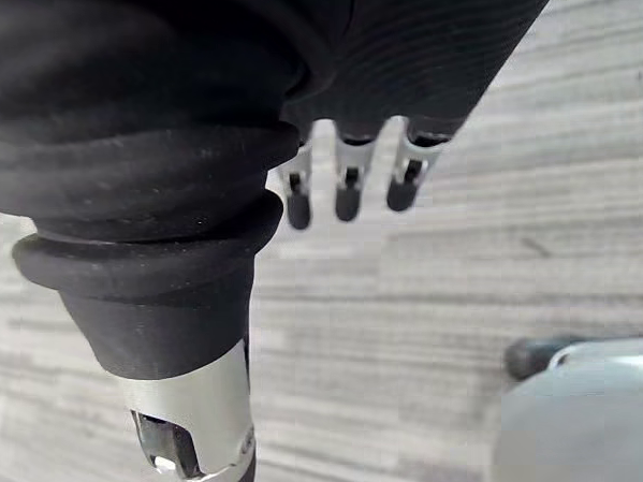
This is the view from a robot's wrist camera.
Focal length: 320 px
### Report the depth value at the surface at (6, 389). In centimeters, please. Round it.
97

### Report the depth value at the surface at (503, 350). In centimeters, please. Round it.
44

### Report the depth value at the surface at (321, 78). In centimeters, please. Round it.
7

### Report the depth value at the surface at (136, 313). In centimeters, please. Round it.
6

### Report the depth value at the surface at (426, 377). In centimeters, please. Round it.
47

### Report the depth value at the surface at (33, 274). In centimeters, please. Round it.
5

